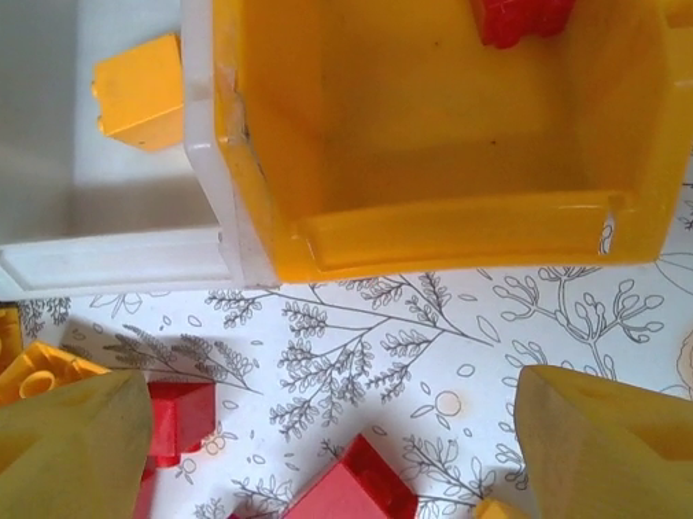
**If air were blown at the orange container at 459,224 from the outside inward toward the photo's middle, which way would the orange container at 459,224 be pushed, left or right?**
left

**If something struck the orange container at 459,224 on its right as seen in the photo, would the orange container at 459,224 move toward the edge or the middle of the frame?**
the middle

